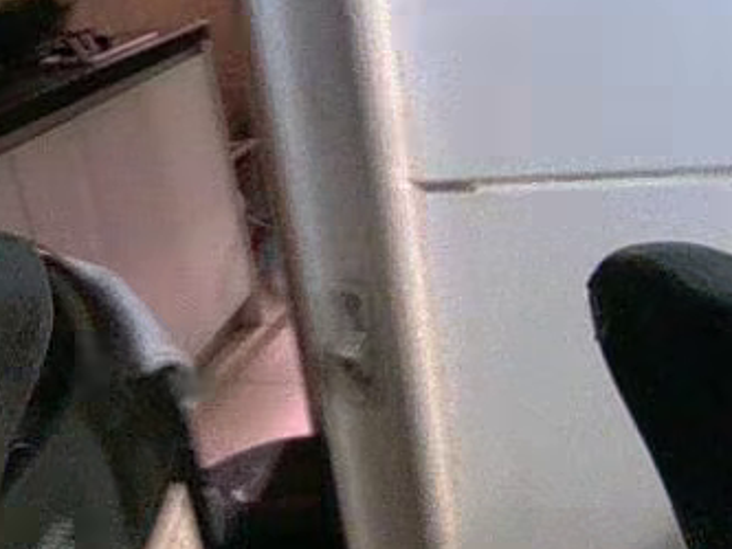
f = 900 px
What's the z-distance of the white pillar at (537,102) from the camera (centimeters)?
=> The white pillar at (537,102) sits about 32 centimeters away.
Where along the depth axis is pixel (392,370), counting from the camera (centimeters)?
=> Depth: 37 centimeters.
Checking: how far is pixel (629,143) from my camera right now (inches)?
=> I'd estimate 13 inches.
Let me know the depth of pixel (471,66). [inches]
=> 12 inches or so.
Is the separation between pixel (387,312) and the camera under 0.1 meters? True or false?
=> false
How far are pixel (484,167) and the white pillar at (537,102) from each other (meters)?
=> 0.03 meters
